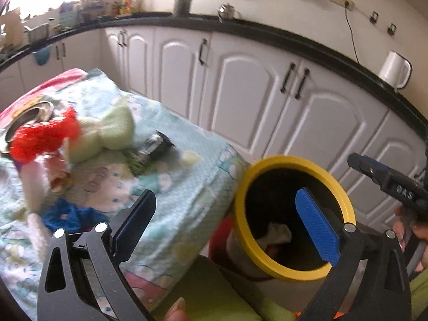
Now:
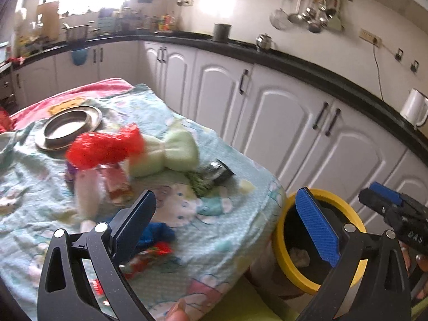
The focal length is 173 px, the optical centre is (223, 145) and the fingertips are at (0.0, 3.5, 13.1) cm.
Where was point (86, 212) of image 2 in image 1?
[31, 206]
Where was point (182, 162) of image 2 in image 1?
[116, 139]
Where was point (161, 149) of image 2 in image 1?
[96, 128]
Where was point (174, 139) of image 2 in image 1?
[109, 116]
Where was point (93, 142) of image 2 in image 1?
[27, 133]
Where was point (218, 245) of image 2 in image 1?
[153, 230]
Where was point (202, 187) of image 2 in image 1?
[138, 164]
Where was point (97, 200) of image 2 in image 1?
[41, 192]
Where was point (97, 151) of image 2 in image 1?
[30, 141]
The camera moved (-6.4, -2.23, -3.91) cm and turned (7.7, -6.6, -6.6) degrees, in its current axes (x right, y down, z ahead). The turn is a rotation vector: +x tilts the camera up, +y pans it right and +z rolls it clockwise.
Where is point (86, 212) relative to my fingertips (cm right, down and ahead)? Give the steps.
Same point in image 1: (31, 206)
Lens distortion: too large to triangulate
Estimated depth ~ 15.4 cm
Right of the camera ~ -17.3 cm
Down from the camera ~ 8.5 cm
From the fingertips = (right, down, depth) - fingertips = (-17.3, 8.5, 15.4) - (0.0, 3.5, 13.1) = (-17.3, 5.0, 2.3) cm
Between the fingers? no
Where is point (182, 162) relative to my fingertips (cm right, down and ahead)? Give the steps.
Same point in image 1: (116, 139)
Lens distortion: too large to triangulate
Estimated depth ~ 26.9 cm
Right of the camera ~ -6.6 cm
Down from the camera ~ 2.8 cm
From the fingertips = (right, down, depth) - fingertips = (-6.6, 2.8, 26.9) - (0.0, 3.5, 13.1) = (-6.6, -0.7, 13.8) cm
Between the fingers? no
